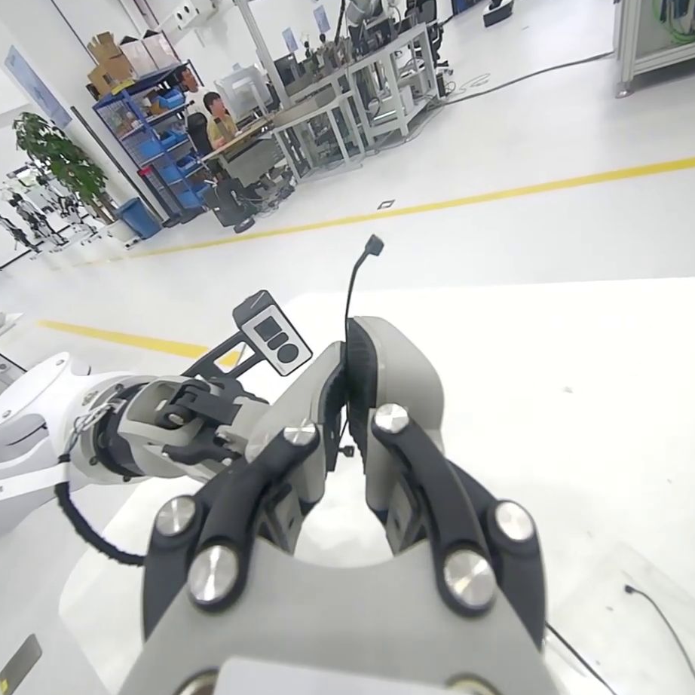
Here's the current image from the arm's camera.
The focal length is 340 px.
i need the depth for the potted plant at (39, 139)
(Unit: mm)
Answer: approximately 4243 millimeters
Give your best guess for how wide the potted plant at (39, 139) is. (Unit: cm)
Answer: approximately 52.1 centimeters
